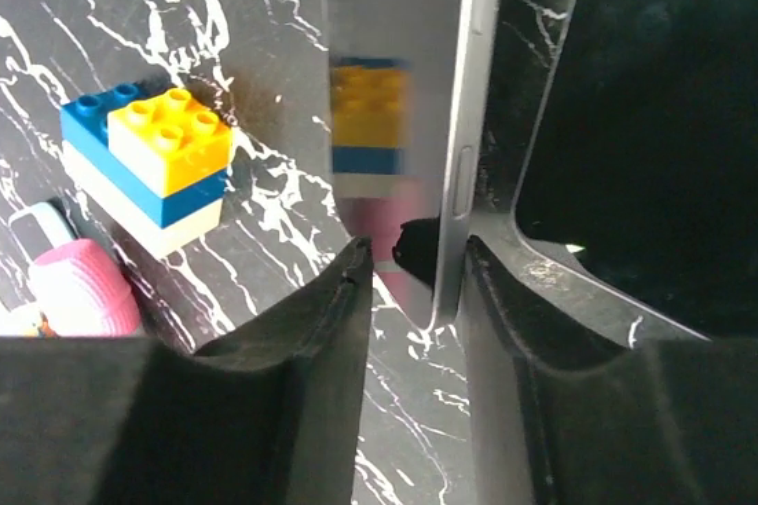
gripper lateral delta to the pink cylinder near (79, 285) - left: 0.192 m
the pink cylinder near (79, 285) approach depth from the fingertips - 0.068 m
